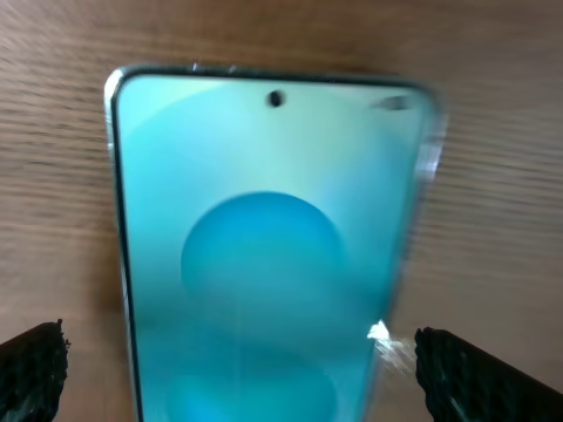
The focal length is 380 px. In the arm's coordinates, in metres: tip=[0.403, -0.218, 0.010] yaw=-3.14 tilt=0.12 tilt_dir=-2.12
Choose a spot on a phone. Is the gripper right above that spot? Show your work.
Phone: pixel (273, 164)
Where the gripper would land: (244, 326)
Gap right in the picture ~ 0.006 m
Gap up in the picture ~ 0.044 m
Picture right, in the arm's axes = (cos(yaw), sin(yaw)) = (cos(-3.14), sin(-3.14)) = (-1.000, -0.002)
Picture up, in the arm's axes = (-sin(yaw), cos(yaw)) = (0.002, -1.000)
Move = gap right * picture right + gap up * picture up = 0.006 * (-1.000, -0.002) + 0.044 * (0.002, -1.000) = (-0.006, -0.044) m
Target = tip + move = (0.403, -0.218) + (-0.006, -0.044) = (0.397, -0.262) m
Length of the move = sqrt((-0.006)**2 + (-0.044)**2) = 0.044 m
Lined up (within 0.02 m)? 0.044 >= 0.02, so no
